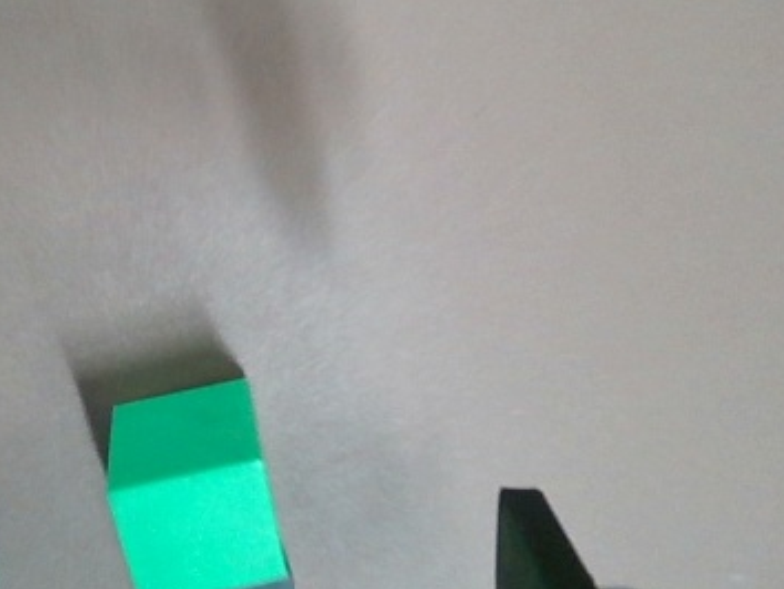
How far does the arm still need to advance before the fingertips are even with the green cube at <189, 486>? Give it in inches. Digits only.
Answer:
0.7
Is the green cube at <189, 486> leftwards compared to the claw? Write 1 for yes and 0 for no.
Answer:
1
